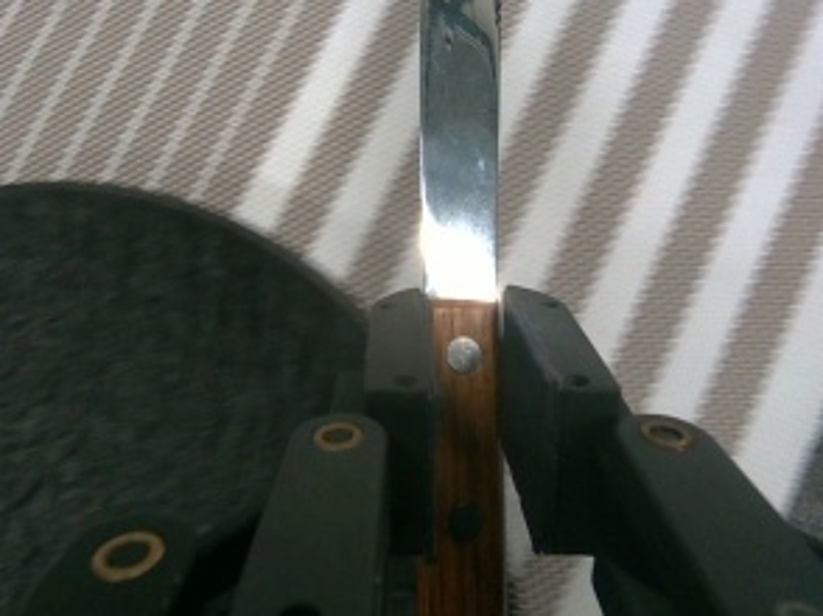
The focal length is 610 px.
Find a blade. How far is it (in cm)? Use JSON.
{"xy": [446, 205], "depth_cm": 9.7}
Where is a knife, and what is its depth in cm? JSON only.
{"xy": [460, 578], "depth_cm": 9.1}
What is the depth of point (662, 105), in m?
0.153
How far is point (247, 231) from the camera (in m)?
0.132
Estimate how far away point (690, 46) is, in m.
0.154
